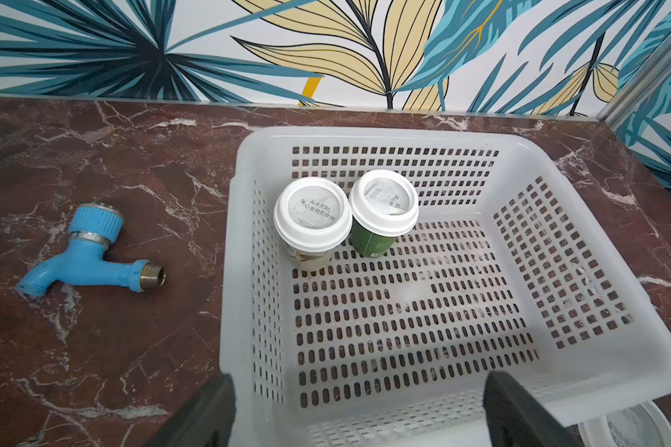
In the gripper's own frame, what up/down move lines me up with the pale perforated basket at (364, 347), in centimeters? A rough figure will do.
down by 16

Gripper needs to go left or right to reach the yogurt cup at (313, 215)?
left

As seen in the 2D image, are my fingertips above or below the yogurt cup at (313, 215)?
Below.

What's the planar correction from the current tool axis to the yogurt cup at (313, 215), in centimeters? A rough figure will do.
left by 4, then down by 5

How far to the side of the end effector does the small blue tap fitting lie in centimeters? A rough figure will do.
left by 25

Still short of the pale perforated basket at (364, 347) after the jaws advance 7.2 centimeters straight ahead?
Yep.

